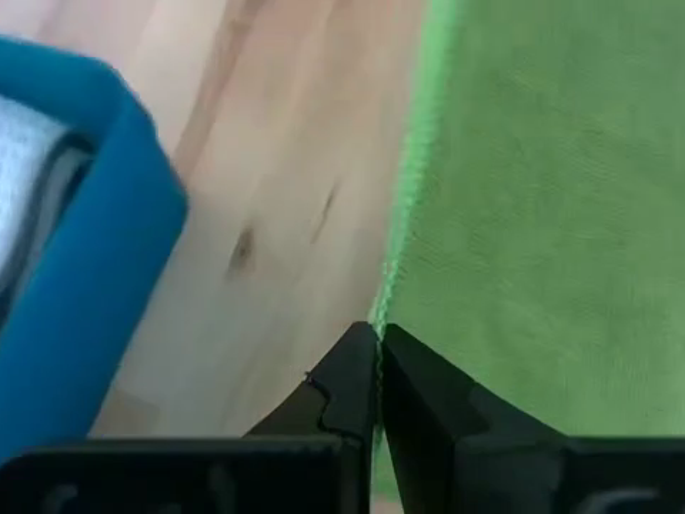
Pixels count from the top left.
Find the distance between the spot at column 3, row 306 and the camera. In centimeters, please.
16.5 cm
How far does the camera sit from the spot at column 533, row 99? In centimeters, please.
19.0 cm
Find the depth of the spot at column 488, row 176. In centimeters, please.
18.1 cm
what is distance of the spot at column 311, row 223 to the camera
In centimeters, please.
18.8 cm
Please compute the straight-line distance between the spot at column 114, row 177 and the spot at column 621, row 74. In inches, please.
7.7 in
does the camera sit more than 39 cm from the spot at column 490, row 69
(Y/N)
N
